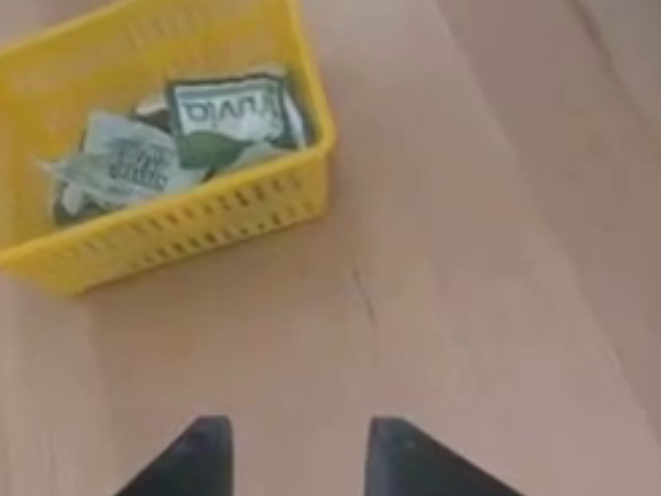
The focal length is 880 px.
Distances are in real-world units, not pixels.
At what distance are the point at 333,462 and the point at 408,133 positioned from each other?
0.484 ft

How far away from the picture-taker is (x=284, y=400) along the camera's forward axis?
1.095 feet

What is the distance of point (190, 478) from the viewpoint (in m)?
0.083

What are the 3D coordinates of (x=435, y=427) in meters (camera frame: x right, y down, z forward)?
(0.037, 0.065, 0.317)

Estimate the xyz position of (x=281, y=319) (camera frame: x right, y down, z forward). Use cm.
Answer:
(-2.0, 2.9, 35.2)

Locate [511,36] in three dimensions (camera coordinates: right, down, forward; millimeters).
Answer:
(76, -90, 399)

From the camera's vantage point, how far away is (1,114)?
394mm

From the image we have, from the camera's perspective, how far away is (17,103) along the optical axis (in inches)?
15.75

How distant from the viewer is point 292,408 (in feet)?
1.088

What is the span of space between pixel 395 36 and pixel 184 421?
201 mm

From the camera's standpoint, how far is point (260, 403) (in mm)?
335

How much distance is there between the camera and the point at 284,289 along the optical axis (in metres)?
0.359

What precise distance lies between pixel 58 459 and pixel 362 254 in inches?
5.93

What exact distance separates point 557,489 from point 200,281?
6.47 inches

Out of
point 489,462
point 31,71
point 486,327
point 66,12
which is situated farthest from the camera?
point 66,12

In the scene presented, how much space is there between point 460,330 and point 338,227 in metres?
0.069

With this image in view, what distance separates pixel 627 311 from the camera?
1.065ft

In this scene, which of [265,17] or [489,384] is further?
[265,17]

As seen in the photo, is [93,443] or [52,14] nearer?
[93,443]

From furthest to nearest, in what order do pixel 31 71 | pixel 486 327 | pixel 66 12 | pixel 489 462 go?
pixel 66 12 → pixel 31 71 → pixel 486 327 → pixel 489 462

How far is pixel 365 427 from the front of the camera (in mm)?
322

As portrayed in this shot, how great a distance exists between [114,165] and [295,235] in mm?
84

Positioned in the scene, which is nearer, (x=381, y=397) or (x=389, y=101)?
(x=381, y=397)
